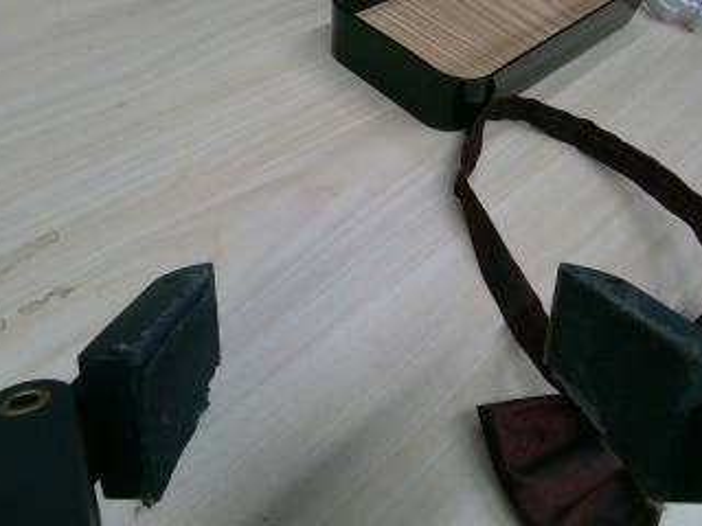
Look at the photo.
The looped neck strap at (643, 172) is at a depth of 216 mm.
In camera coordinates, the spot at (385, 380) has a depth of 163 mm.
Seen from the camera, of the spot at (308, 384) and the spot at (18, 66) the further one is the spot at (18, 66).
